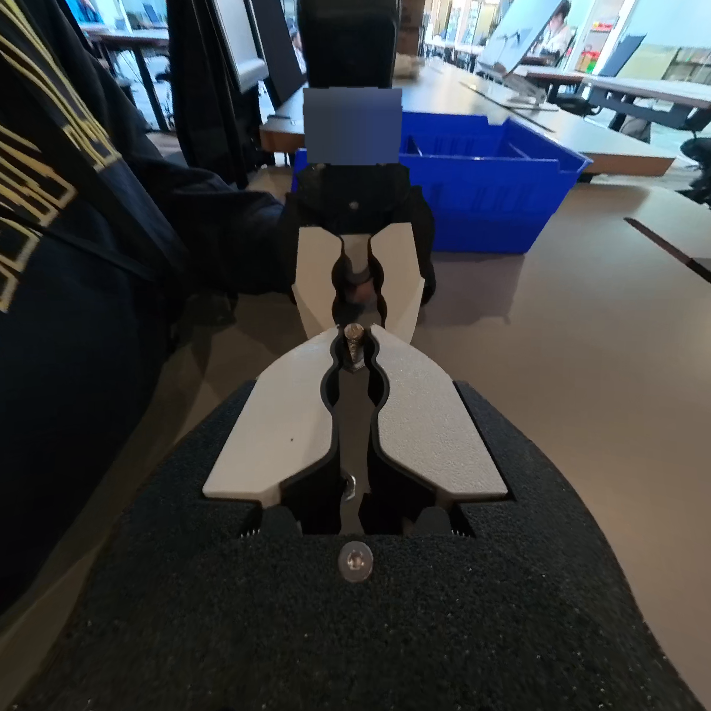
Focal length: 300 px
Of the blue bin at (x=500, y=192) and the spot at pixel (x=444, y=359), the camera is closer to the spot at pixel (x=444, y=359).
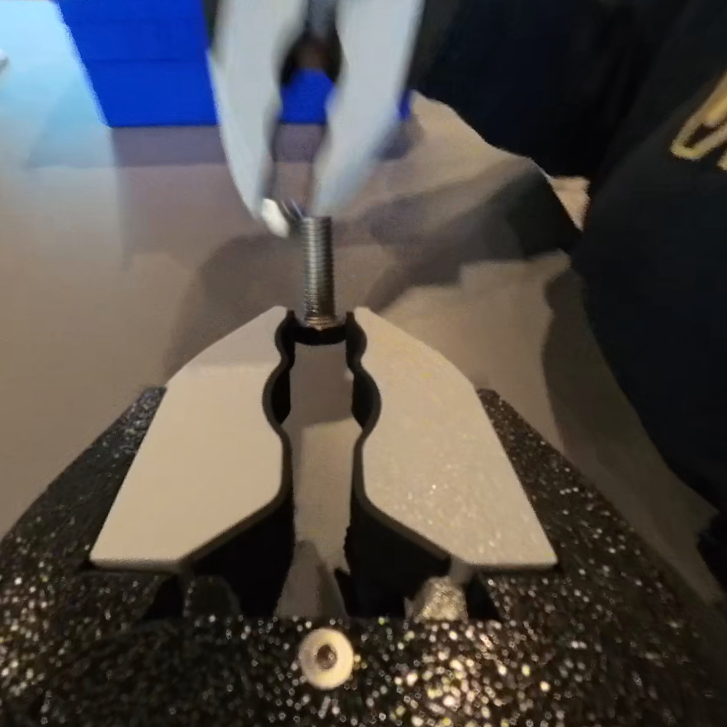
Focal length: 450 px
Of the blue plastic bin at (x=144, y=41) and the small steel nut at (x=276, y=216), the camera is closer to the small steel nut.
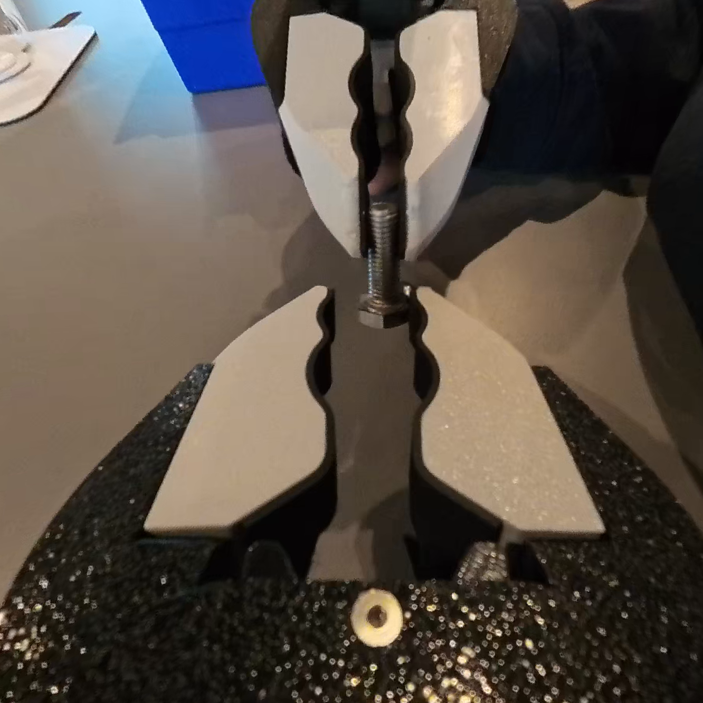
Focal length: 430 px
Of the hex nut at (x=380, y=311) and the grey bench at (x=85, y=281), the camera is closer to the hex nut.
